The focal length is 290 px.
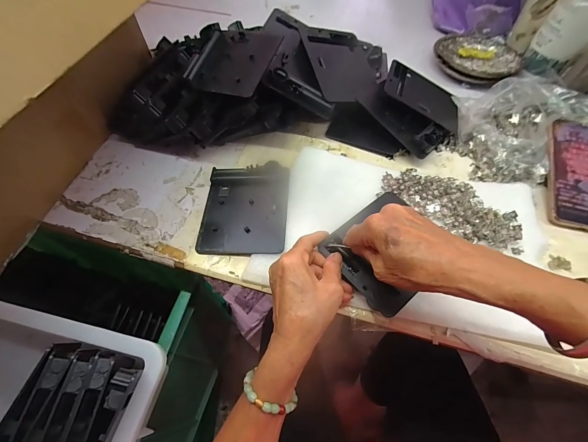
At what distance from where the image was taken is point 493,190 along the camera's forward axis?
1.250 ft

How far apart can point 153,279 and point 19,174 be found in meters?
0.278

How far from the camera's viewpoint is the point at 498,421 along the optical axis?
0.886 metres

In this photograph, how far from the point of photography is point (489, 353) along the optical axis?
0.955 feet

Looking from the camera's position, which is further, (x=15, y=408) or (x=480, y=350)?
(x=480, y=350)

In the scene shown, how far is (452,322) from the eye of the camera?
30.8cm

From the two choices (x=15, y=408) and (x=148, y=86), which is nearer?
(x=15, y=408)

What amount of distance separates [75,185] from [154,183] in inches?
4.27

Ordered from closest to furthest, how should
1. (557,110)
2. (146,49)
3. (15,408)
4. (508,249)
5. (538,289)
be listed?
1. (538,289)
2. (15,408)
3. (508,249)
4. (557,110)
5. (146,49)

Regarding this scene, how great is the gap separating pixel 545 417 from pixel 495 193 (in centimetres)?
99.8

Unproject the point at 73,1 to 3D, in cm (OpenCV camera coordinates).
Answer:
(-18.6, -18.4, 24.0)

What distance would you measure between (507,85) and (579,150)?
5.09 inches

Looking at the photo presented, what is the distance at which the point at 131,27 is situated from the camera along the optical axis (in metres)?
0.436

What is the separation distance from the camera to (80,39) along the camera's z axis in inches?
9.56

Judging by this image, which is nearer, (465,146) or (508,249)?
(508,249)

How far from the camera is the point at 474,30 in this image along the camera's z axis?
1.774 feet

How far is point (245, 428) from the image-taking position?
247 mm

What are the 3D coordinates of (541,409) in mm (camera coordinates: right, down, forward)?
(800, 609, 920)

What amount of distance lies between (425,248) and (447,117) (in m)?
0.298

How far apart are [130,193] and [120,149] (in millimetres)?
85

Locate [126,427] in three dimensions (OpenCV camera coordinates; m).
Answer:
(-0.149, 0.184, 0.254)

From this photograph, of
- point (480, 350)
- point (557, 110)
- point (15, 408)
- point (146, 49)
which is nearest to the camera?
point (15, 408)

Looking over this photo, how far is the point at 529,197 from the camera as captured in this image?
1.226ft
